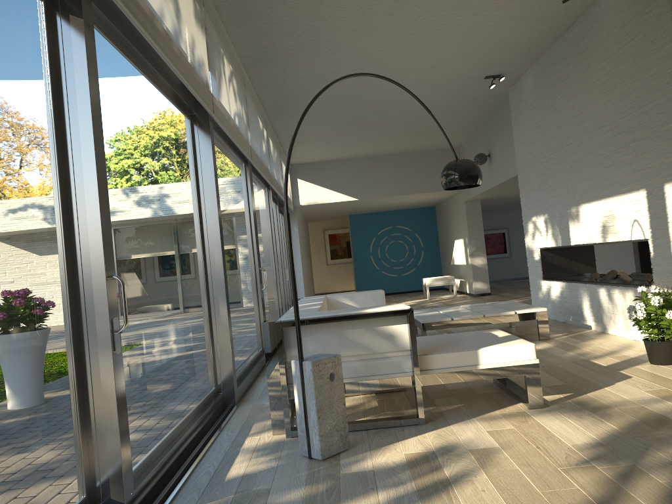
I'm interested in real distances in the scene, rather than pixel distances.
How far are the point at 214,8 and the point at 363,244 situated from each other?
1101 cm

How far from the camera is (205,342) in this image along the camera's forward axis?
393 centimetres

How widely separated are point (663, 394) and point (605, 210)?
8.17 feet

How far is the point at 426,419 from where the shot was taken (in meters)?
3.32

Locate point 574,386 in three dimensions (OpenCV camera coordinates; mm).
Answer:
(1529, 908, 3731)

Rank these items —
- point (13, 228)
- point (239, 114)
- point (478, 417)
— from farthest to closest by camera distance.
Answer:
point (239, 114) > point (478, 417) > point (13, 228)

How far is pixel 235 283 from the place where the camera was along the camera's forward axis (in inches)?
190

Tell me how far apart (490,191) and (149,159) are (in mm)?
8273

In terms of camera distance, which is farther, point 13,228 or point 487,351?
point 487,351

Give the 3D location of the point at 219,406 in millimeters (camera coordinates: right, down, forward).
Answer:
(-796, 1107, 3976)

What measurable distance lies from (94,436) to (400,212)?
13395 millimetres

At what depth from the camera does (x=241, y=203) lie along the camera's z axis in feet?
18.2

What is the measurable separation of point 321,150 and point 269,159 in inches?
115

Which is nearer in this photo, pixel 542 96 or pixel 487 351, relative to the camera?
pixel 487 351

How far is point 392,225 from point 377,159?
367 centimetres

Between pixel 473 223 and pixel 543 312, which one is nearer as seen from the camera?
pixel 543 312

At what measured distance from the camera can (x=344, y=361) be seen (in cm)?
333

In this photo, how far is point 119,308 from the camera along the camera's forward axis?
248 cm

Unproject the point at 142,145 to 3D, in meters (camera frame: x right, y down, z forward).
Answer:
(-1.00, -0.51, 3.01)

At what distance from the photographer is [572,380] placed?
389 cm

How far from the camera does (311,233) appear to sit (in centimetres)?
1910

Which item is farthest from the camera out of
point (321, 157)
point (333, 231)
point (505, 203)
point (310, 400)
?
point (333, 231)

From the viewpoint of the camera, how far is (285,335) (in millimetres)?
3312
